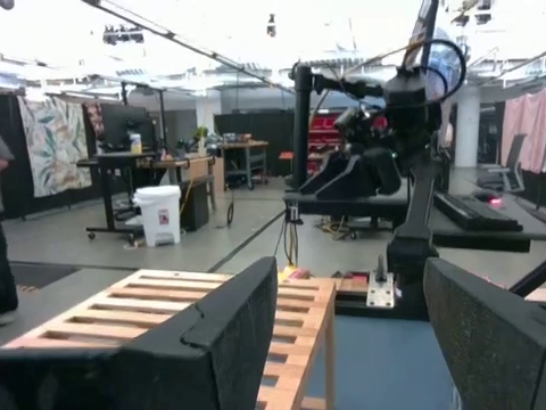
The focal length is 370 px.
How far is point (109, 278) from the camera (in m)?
3.027
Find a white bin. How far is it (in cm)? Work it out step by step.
Pixel: (157, 198)
Endpoints: (156, 187), (156, 245)
Span in pixels = 245 - 187 = 58 px
Actual span: about 61.6 cm
Distance from the camera = focal length * actual span / span in pixels = 370 * 61.6 / 58 = 393.0 cm
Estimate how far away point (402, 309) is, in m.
0.678
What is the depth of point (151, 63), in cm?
505.2
